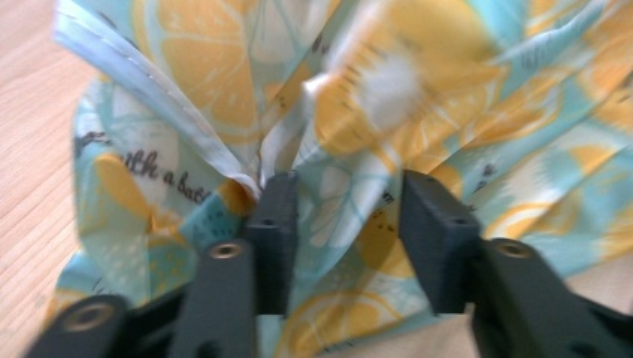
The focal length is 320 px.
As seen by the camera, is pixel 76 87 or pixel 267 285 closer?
pixel 267 285

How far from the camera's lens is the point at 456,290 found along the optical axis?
0.235 ft

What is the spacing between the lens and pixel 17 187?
0.591ft

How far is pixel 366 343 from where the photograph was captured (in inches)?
4.03

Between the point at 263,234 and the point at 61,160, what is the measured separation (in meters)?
0.18

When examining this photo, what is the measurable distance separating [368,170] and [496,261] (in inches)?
2.52

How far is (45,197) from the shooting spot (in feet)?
0.57

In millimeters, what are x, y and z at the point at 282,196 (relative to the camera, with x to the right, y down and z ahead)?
(-8, 5, 85)

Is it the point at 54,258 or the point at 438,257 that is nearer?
the point at 438,257

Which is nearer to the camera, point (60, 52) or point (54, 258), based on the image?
point (54, 258)

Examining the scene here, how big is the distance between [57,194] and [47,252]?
3.3 centimetres

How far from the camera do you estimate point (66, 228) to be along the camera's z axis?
162mm

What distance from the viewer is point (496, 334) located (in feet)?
0.20

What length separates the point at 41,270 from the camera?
0.15 m

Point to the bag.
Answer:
(388, 90)

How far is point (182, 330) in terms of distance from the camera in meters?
0.05

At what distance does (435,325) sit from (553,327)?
5.9 cm

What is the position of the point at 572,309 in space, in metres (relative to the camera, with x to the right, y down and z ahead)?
(0.040, 0.020, 0.050)
